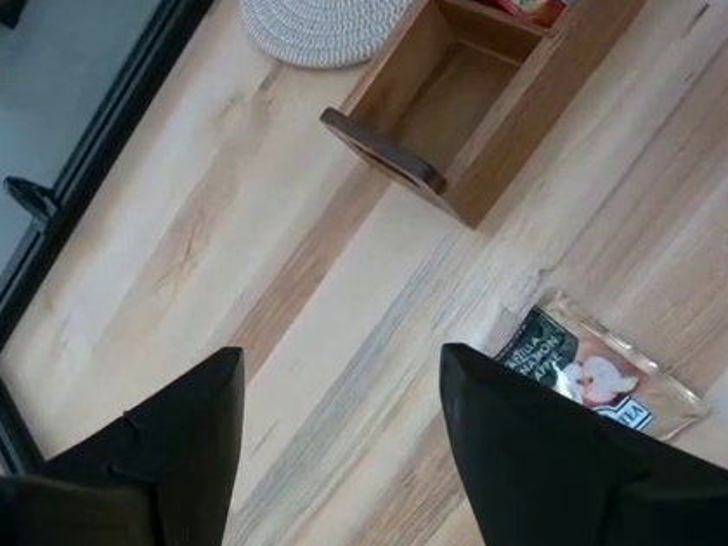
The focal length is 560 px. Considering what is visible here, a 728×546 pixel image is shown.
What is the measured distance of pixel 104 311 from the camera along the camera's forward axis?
1.324 feet

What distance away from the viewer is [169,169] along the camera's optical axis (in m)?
0.40

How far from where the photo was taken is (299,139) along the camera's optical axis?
35.6cm

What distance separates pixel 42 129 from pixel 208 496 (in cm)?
253.2

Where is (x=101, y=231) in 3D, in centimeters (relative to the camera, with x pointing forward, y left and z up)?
(42.4, 20.8, 3.3)

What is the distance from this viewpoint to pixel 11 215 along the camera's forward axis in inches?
84.07

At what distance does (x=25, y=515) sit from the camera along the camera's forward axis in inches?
1.32

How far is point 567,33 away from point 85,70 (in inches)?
91.01

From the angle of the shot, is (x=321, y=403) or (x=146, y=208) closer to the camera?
(x=321, y=403)

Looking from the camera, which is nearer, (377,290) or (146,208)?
(377,290)

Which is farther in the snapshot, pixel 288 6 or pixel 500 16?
pixel 288 6

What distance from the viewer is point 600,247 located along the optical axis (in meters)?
0.27

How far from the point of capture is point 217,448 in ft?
0.27

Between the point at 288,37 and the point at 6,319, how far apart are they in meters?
0.33

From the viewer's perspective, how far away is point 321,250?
0.33 m

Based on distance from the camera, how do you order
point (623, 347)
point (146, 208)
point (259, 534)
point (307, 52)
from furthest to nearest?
point (146, 208)
point (307, 52)
point (259, 534)
point (623, 347)

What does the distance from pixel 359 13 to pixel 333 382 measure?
0.730ft

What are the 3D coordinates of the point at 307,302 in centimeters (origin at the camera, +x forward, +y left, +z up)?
(32.7, 3.4, -1.7)

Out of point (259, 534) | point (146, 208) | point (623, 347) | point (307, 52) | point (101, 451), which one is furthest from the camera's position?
point (146, 208)

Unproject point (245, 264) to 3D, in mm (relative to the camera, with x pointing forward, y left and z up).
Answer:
(353, 77, 5)

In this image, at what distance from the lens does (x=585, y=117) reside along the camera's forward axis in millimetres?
282

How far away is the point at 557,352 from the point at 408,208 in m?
0.11

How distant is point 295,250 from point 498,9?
165 mm
